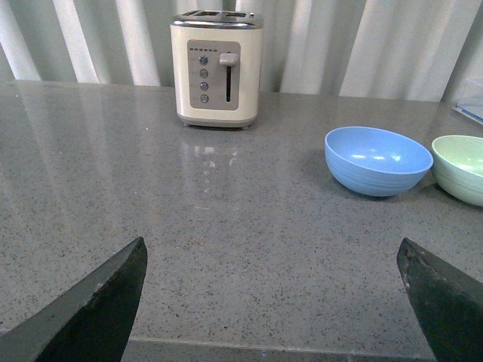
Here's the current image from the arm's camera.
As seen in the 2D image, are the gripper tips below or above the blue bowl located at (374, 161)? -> below
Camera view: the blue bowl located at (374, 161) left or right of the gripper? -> right
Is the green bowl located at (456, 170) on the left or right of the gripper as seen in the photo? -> right
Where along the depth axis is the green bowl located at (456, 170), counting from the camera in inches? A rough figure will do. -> 14
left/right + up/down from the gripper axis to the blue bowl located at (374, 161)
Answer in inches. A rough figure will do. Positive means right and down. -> 7, 5
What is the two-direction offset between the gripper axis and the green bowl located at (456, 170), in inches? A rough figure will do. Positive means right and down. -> 10, 4
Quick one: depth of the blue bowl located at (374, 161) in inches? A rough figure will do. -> 17
